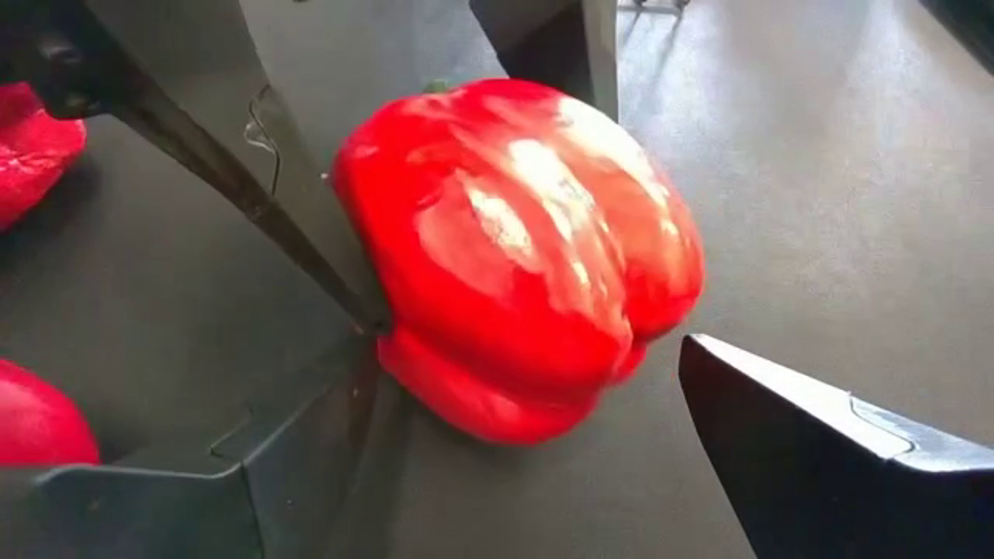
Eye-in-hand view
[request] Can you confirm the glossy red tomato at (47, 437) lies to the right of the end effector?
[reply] No
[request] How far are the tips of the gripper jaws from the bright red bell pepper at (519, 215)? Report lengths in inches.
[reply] It measures 1.3 in.
